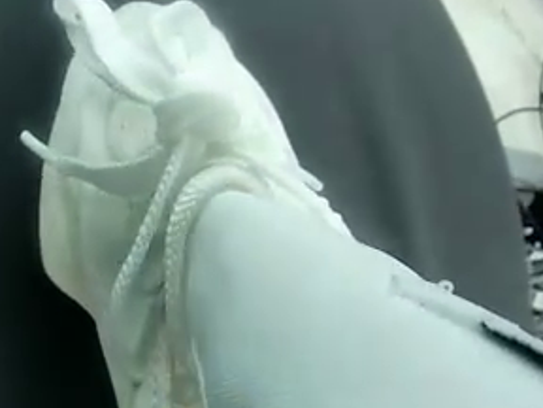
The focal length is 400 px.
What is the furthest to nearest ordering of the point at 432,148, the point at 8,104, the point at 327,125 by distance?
1. the point at 432,148
2. the point at 327,125
3. the point at 8,104

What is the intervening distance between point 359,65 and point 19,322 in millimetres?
248

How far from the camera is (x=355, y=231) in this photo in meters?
0.215

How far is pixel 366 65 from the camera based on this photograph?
255 mm

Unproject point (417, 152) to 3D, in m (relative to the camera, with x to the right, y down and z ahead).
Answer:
(0.098, -0.036, 0.250)

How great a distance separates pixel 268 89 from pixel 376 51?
100mm

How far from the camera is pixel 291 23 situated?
242 millimetres

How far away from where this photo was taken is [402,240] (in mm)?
226

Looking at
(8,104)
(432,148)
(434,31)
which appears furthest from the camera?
(434,31)

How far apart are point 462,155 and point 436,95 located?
0.153 ft

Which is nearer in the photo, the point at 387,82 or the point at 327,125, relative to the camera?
the point at 327,125

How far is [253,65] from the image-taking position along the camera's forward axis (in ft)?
0.722

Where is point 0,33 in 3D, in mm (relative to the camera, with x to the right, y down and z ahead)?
(-142, -107, 175)

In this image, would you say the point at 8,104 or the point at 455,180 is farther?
the point at 455,180

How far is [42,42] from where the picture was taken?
182mm

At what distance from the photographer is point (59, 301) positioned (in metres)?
0.152

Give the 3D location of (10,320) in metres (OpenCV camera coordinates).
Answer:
(-0.113, 0.049, 0.142)

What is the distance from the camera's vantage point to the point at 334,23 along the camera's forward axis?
25.6cm

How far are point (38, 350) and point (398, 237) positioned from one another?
0.200 meters

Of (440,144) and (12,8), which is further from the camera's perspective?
(440,144)

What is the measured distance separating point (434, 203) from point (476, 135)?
9.0 cm

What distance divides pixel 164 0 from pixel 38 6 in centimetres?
7.5

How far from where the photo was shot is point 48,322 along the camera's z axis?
5.83 inches
